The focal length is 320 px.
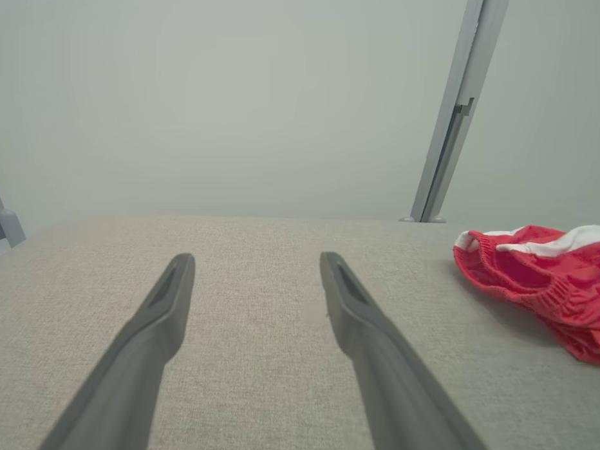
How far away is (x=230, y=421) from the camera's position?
18.6cm

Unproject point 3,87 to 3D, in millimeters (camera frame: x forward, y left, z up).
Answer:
(503, 545, 254)

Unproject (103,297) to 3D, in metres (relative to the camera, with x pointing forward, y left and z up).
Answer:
(0.266, 0.176, -0.065)

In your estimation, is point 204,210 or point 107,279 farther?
point 204,210

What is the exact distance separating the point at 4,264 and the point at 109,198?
37.7cm

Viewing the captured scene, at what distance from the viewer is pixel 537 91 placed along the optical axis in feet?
2.088

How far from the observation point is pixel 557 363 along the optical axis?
0.243 metres

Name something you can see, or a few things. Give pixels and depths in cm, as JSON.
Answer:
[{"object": "garment", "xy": [559, 297], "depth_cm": 24.7}]

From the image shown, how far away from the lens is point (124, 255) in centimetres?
32.8

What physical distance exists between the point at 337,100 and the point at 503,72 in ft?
1.014

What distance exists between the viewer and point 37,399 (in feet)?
0.593

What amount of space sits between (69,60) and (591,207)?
3.717ft

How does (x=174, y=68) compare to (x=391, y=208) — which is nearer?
(x=174, y=68)

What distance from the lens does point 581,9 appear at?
1.849 ft

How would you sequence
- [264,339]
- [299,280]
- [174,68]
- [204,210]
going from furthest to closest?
[204,210] > [174,68] > [299,280] > [264,339]

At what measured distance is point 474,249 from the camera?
1.045 feet

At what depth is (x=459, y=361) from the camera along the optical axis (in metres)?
0.238

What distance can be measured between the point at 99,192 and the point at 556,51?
93.3 centimetres
